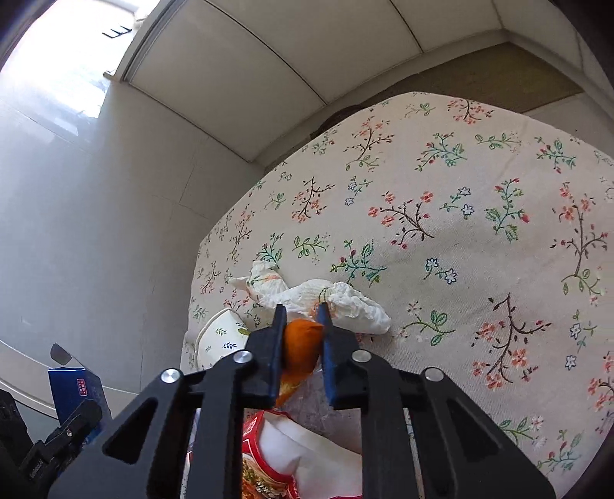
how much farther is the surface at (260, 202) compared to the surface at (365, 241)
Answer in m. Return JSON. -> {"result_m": 0.13}
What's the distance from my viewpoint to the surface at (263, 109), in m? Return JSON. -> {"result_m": 0.70}
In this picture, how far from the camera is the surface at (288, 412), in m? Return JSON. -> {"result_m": 0.17}
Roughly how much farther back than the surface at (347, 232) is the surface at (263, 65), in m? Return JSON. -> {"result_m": 0.36}
